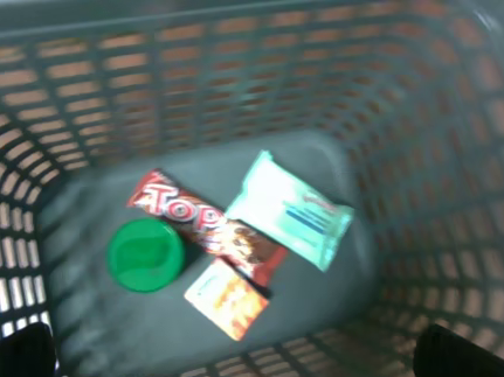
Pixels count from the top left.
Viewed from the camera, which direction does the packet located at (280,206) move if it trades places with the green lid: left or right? left
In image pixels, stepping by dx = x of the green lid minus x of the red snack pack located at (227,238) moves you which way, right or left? left
